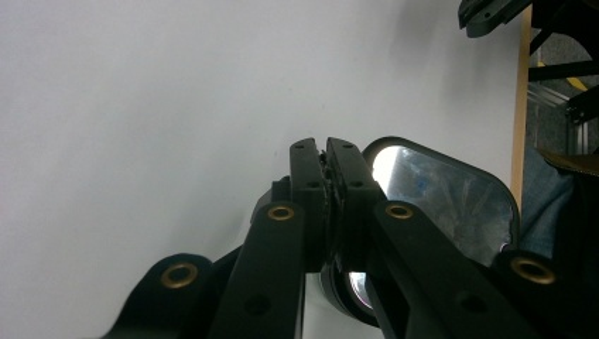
Input: In terms of depth, which comes first from the camera: the surface at (319, 233) or the surface at (221, 156)?
Output: The surface at (319, 233).
Input: How far is the surface at (461, 206) from me, looking through this camera?
Output: 13.2 centimeters.
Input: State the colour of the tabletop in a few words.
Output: White or pale grey
Input: Say which is nearer to the lens: the shiny lid @ (438, 191) or the surface at (238, 74).
Output: The shiny lid @ (438, 191).
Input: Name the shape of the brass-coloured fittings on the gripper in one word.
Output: Round
Input: How much farther from the camera is the surface at (483, 30) than the surface at (36, 250)?
Output: 4.3 centimeters.
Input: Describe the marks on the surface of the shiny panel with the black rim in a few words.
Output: Cloudy smudges and streaks
